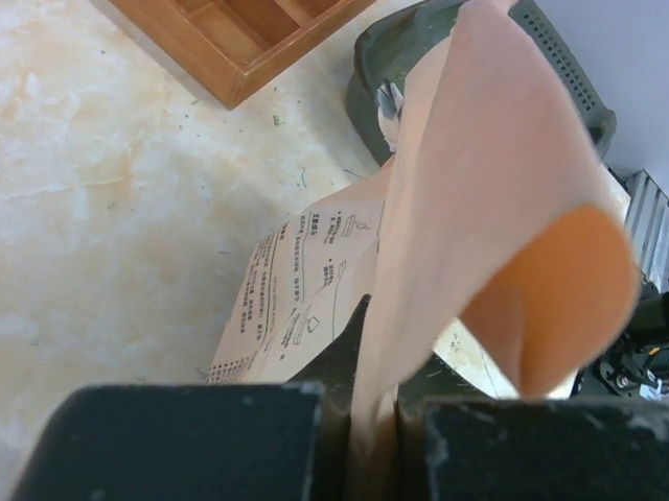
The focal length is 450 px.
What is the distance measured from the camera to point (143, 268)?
1.082ft

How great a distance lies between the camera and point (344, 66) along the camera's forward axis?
482 mm

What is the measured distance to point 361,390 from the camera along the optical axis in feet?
0.250

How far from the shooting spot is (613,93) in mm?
663

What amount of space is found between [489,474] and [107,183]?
360 millimetres

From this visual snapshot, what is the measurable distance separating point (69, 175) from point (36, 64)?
0.298 feet

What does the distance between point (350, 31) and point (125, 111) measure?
0.267 meters

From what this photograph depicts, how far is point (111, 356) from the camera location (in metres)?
0.304

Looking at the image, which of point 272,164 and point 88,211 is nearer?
point 88,211

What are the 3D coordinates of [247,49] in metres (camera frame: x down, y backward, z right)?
(-0.187, -0.429, -0.080)

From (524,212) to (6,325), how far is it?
1.029 ft

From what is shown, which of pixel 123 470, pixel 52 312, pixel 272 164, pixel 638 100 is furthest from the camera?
pixel 638 100

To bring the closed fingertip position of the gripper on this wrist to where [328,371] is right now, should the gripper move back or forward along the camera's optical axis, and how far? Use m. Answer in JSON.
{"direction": "back", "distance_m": 0.061}

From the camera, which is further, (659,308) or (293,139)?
(659,308)

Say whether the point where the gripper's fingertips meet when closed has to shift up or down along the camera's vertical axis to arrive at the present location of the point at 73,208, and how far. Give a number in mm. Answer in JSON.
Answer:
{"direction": "up", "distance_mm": 48}

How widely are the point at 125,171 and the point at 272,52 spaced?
15.2 centimetres

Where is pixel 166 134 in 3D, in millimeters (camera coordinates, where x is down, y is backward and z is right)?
(-92, -371, -132)

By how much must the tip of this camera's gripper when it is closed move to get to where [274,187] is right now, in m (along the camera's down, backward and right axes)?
(-0.074, -0.248, -0.066)

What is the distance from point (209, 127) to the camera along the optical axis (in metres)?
0.389

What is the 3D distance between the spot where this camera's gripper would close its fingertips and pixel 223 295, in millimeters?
221

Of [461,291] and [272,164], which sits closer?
[461,291]

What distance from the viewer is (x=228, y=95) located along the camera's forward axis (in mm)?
391

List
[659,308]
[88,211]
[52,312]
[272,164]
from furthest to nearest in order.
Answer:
[659,308] → [272,164] → [88,211] → [52,312]

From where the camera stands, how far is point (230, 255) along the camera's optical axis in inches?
14.17

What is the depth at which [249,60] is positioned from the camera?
0.425m

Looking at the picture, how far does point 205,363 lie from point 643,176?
2.422 ft

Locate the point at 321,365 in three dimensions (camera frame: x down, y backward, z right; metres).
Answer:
(0.023, -0.091, -0.002)
